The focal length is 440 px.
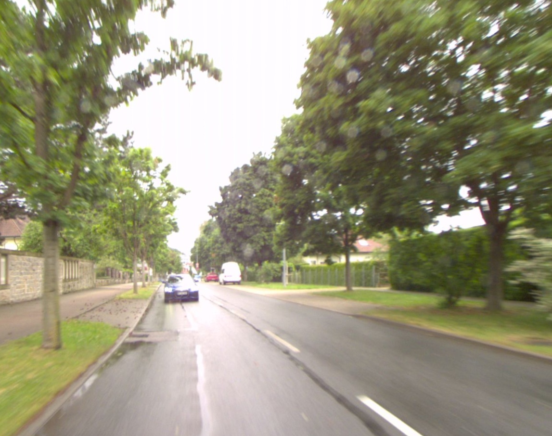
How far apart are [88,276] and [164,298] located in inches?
425

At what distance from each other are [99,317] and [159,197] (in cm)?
1445

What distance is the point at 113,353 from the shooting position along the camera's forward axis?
842 cm

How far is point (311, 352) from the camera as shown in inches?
335

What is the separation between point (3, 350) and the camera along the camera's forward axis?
7.45 meters

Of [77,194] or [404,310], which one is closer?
[77,194]

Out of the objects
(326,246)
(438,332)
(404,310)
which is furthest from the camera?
(326,246)

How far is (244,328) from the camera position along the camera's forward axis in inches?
484

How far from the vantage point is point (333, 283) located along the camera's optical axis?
1546 inches

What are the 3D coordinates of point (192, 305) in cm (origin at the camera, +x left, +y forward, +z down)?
(406, 1993, 413)

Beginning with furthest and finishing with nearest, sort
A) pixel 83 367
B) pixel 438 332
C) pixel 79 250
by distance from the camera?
pixel 79 250 → pixel 438 332 → pixel 83 367

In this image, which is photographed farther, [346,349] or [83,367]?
[346,349]

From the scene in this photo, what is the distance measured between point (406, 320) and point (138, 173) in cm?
1978

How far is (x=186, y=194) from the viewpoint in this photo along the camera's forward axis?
27.7 m

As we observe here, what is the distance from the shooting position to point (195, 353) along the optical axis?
27.8 feet

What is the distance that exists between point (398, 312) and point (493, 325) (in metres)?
4.47

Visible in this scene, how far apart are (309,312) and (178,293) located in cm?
829

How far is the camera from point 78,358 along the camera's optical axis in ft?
24.5

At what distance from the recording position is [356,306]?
17782 mm

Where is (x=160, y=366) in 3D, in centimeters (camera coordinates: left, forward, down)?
(209, 729, 263)

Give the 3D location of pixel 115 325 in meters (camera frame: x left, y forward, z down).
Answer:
(5.09, 12.82, 3.33)

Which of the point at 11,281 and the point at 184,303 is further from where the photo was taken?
the point at 184,303

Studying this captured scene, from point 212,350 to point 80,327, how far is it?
4.67m
